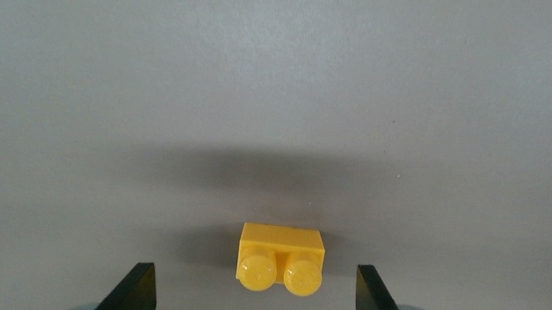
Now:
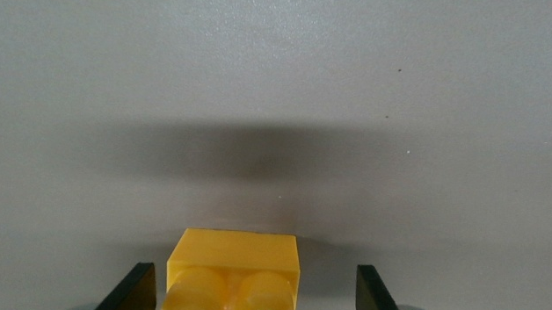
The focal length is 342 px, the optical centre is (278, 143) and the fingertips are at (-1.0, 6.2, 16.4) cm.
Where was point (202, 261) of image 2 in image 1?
[260, 242]
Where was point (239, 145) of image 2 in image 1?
[277, 166]
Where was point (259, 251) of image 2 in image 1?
[297, 239]
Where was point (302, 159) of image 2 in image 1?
[323, 178]
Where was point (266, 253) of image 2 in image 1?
[301, 240]
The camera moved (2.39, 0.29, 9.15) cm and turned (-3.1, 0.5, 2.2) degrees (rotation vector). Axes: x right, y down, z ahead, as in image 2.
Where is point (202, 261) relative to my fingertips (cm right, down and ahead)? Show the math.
In image 1: (260, 242)
Lens distortion: small
With the camera's turn undone = (260, 242) rotated by (3.1, -0.5, -2.2) degrees = (261, 223)
Parallax in x = 261 - 202 = 59 px
Pixels from centre = 261 - 278 = -17 px
Depth = (focal length * move right - pixels from centre * move ahead) / parallax = (342 * 2.39 - (-17) * 9.15) / 59 = (817.38 - (-155.55)) / 59 = 972.93 / 59 = 16.5 cm
Right of the camera = (x - centre x) * depth / focal length = (202 - 278) * 16.5 / 342 = -3.7 cm
Down from the camera = (y - centre y) * depth / focal length = (261 - 143) * 16.5 / 342 = 5.7 cm
Offset = (right, down, depth) - fingertips = (-3.7, 5.7, 16.5) - (-1.0, 6.2, 16.4) = (-2.7, -0.5, 0.1) cm
Would closing now pinch that exact spot? maybe
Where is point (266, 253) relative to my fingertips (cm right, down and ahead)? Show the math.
In image 1: (301, 240)
Lens distortion: small
With the camera's turn undone = (301, 240) rotated by (3.1, -0.5, -2.2) degrees = (301, 219)
Parallax in x = 301 - 266 = 35 px
Pixels from centre = 301 - 278 = 23 px
Depth = (focal length * move right - pixels from centre * move ahead) / parallax = (342 * 2.39 - 23 * 9.15) / 35 = (817.38 - 210.45) / 35 = 606.93 / 35 = 17.3 cm
Right of the camera = (x - centre x) * depth / focal length = (266 - 278) * 17.3 / 342 = -0.6 cm
Down from the camera = (y - centre y) * depth / focal length = (253 - 143) * 17.3 / 342 = 5.6 cm
Offset = (right, down, depth) - fingertips = (-0.6, 5.6, 17.3) - (-1.0, 6.2, 16.4) = (0.4, -0.6, 0.9) cm
Would closing now pinch that exact spot? maybe
